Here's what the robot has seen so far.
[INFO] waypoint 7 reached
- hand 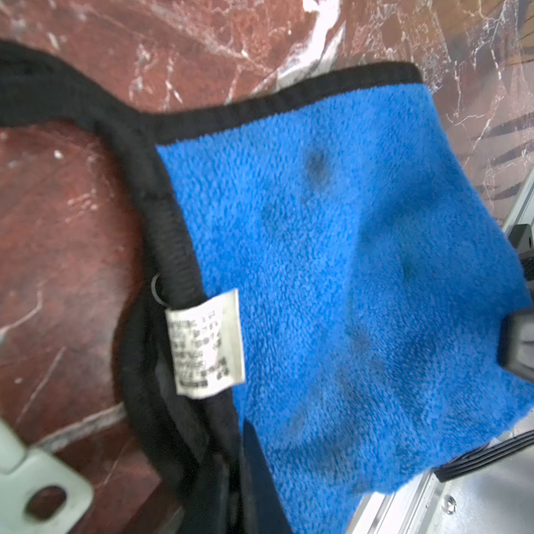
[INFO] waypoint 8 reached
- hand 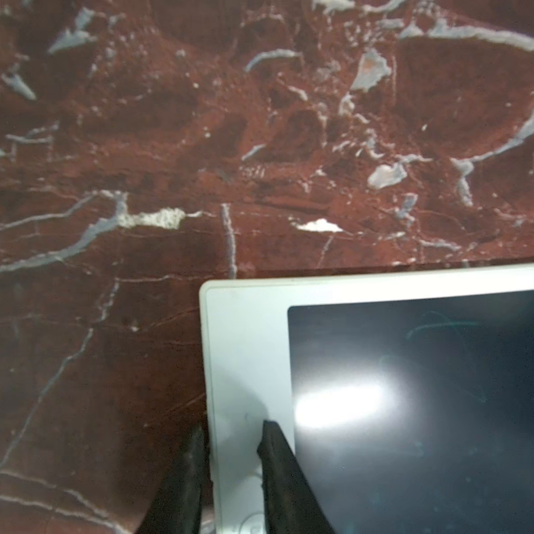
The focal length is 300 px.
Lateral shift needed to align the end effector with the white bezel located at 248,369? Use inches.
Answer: 0.2 inches to the right
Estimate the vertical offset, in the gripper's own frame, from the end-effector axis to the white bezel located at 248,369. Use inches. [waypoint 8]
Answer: 0.7 inches up
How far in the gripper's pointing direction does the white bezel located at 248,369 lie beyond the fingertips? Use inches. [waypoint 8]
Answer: 0.3 inches
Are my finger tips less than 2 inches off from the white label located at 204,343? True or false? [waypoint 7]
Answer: true
